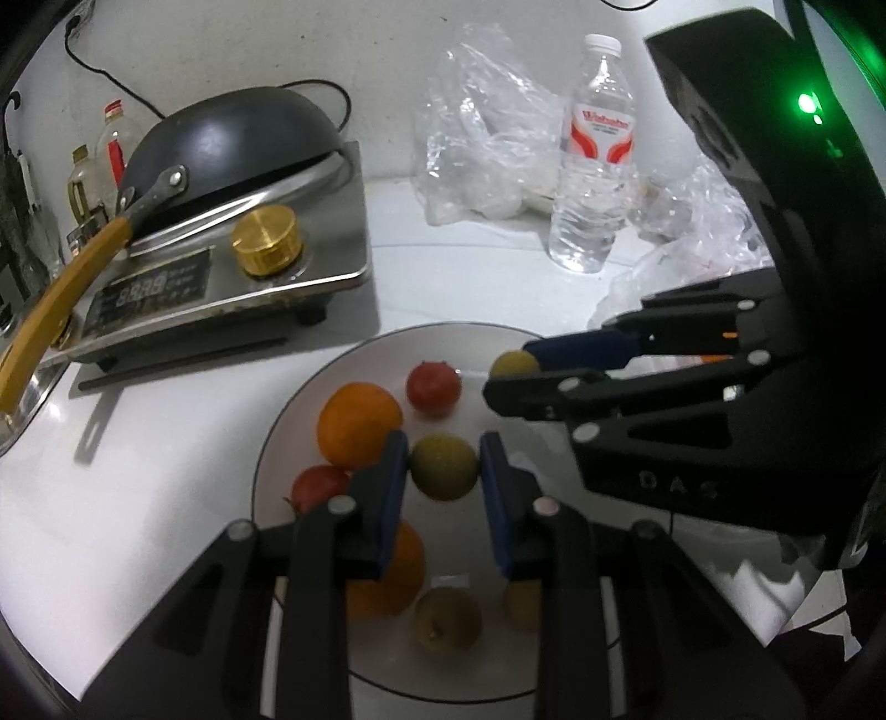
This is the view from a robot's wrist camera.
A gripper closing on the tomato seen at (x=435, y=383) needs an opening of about 0.027 m.
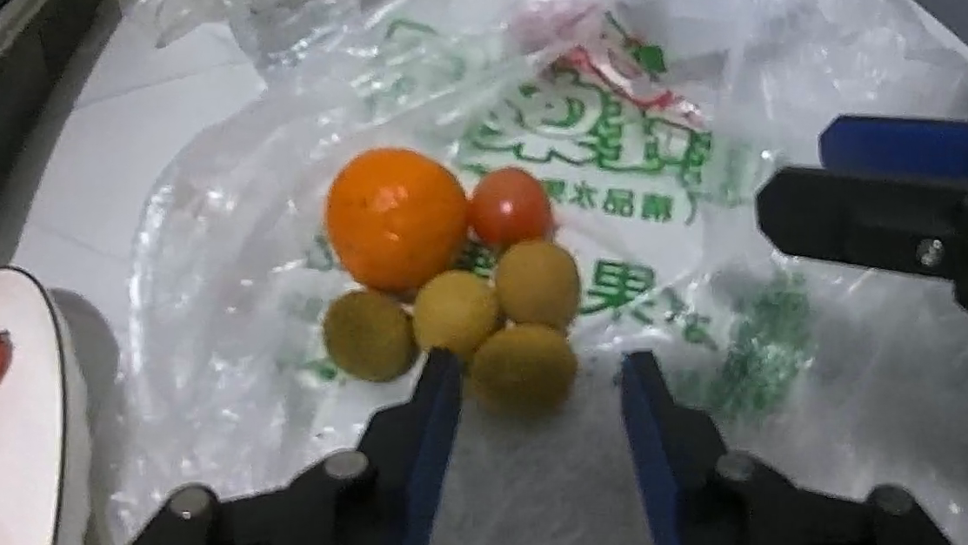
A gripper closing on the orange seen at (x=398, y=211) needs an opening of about 0.041 m.
